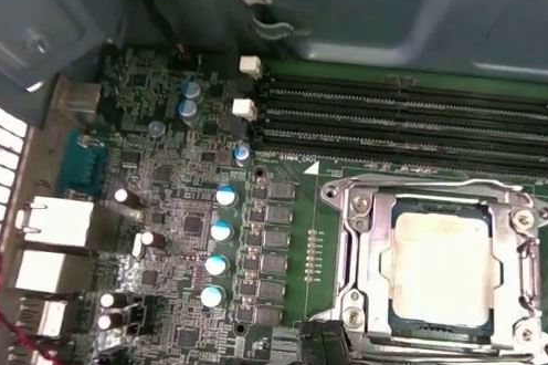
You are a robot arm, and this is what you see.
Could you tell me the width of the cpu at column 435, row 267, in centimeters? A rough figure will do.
5 cm
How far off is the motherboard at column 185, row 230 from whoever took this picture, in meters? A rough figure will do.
0.19 m
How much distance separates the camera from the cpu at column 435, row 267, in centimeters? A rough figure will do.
18 cm
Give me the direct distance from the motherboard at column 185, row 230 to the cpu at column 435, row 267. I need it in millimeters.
106 mm
